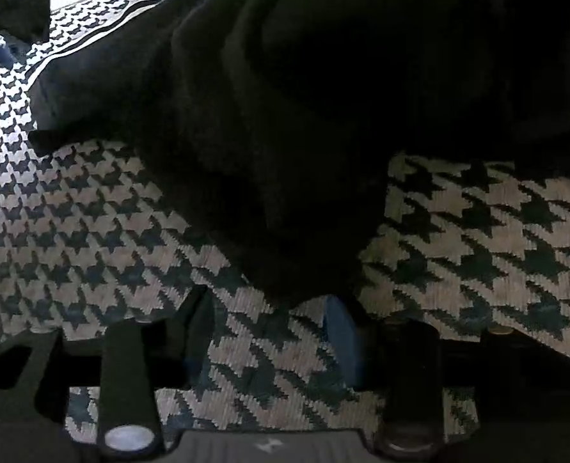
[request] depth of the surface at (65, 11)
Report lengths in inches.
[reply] 18.0 inches
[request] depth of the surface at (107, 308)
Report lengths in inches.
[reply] 8.0 inches
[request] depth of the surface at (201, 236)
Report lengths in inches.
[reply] 8.4 inches
